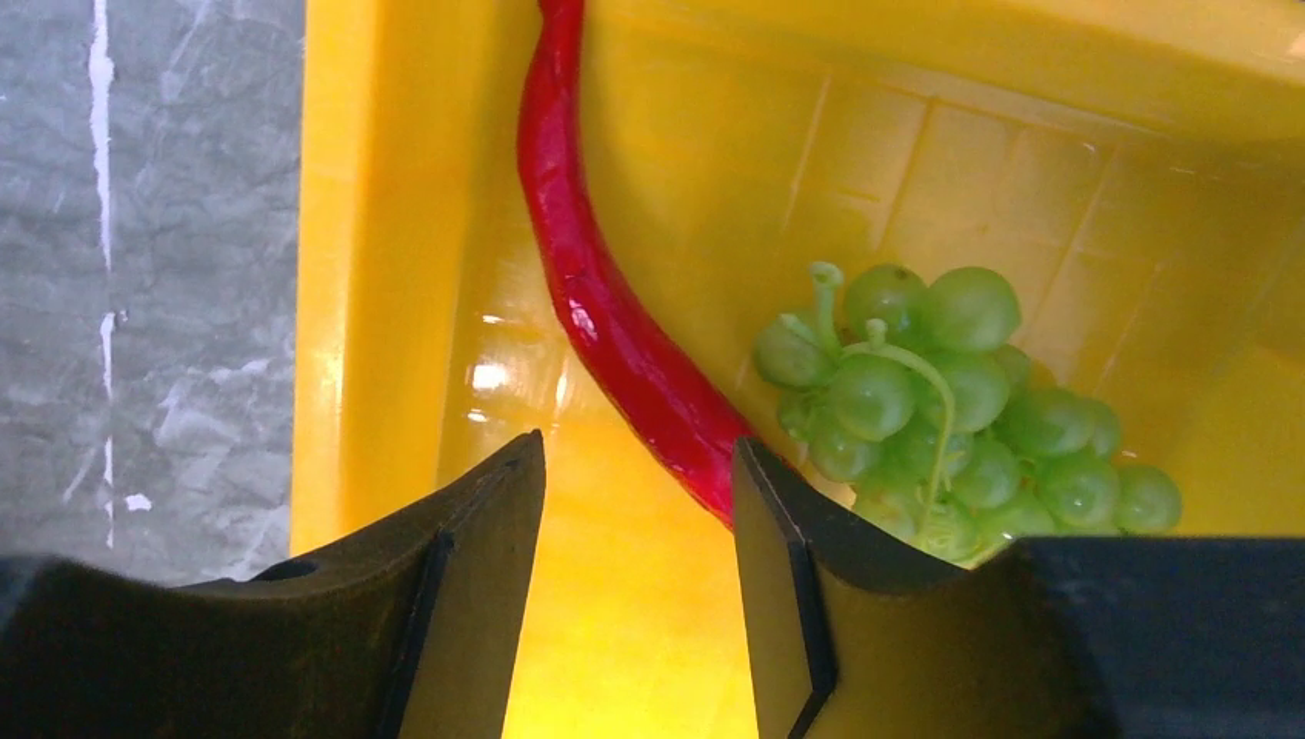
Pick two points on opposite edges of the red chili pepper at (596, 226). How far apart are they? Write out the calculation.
True size ≈ 11.8 cm
Edge pixels: (532, 64), (710, 510)
Size in the image = √((710 - 532)² + (510 - 64)²) = 480 px
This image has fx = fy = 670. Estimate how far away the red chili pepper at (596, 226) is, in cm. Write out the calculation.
Distance from the camera = focal length · true size / size in the image = 670 · 11.8 / 480 = 16.5 cm
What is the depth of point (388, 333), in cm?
13.9
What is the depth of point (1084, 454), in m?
0.167
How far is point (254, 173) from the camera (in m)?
0.173
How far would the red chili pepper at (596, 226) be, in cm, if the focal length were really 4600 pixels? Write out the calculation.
Distance from the camera = focal length · true size / size in the image = 4600 · 11.8 / 480 = 113.1 cm
